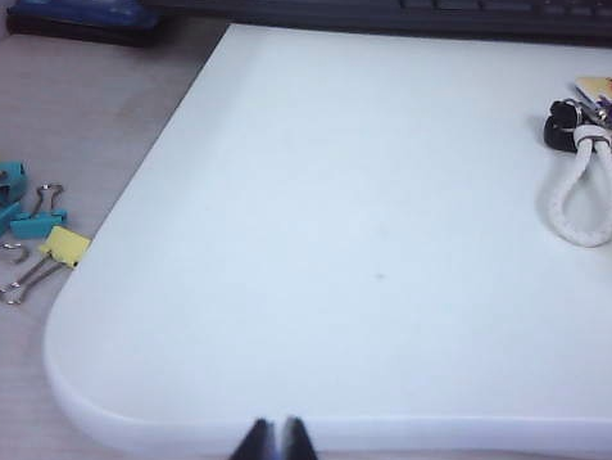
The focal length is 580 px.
the yellow clip at <67, 246> left/right of gripper ... Left
the teal clip at <34, 225> L/R of the jaws ... Left
the yellow clip at <67, 246> forward distance from tips along the tool axis ... 7.5 inches
